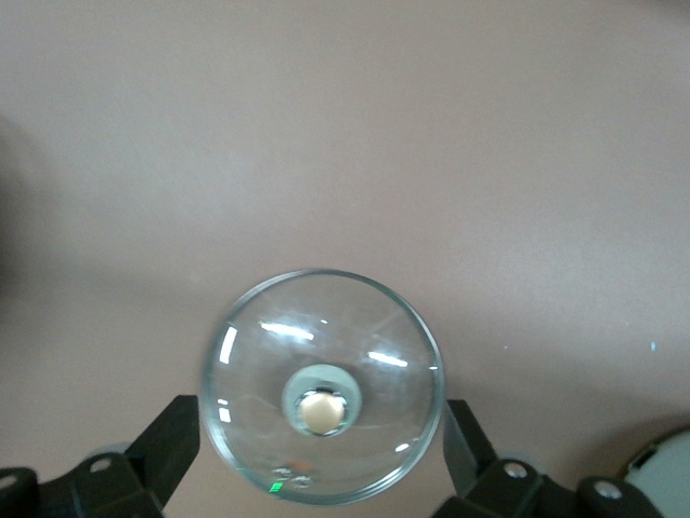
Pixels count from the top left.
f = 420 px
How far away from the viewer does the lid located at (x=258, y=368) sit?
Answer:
41.4 centimeters
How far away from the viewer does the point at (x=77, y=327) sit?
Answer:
40.8 centimeters
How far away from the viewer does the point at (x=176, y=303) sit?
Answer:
41.1 centimeters
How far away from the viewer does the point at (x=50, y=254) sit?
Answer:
40.5 centimeters
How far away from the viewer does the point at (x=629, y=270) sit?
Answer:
42.6 centimeters
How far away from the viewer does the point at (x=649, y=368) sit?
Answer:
43.1 centimeters
